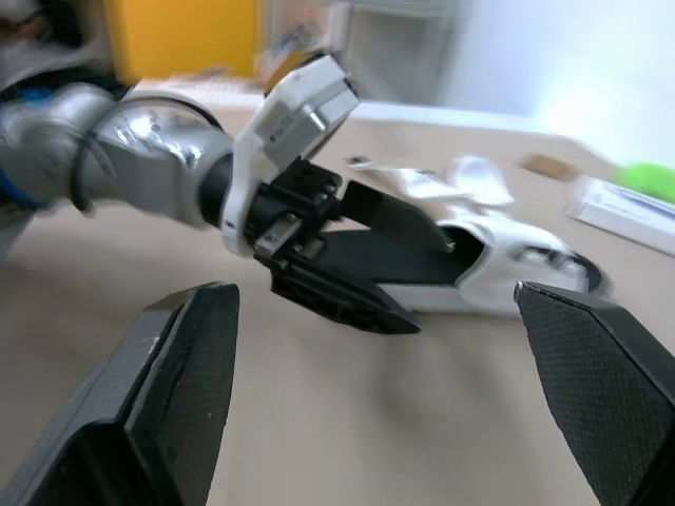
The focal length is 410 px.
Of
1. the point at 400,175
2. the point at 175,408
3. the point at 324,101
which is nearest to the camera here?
the point at 175,408

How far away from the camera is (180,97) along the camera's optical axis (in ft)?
0.869

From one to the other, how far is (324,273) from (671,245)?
0.484m

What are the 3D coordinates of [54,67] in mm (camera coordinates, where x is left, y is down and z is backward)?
(188, -124, -271)

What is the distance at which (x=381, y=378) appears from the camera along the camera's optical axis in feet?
0.859

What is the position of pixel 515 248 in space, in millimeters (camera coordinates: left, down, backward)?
(-131, -4, -301)

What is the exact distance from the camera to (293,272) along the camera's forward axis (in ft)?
0.686

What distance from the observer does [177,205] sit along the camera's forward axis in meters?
0.252

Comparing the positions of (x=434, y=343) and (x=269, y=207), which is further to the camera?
(x=434, y=343)

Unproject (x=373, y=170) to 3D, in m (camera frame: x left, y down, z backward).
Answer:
(-0.046, -0.107, -0.524)

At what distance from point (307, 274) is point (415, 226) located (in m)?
0.095

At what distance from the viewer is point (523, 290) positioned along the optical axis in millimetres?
102

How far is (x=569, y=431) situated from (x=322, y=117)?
15.7 cm

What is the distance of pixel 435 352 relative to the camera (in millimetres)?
287

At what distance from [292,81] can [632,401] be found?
17.2cm

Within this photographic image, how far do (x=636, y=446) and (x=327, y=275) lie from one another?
0.156m

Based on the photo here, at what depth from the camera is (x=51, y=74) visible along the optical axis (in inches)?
10.58

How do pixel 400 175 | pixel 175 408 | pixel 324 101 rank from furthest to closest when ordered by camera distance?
pixel 400 175 > pixel 324 101 > pixel 175 408

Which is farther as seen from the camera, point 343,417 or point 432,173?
point 432,173

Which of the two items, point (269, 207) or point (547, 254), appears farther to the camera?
point (547, 254)

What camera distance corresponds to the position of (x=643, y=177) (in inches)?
23.09

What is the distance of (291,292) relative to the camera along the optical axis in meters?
0.221

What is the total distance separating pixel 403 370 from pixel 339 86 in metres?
0.178
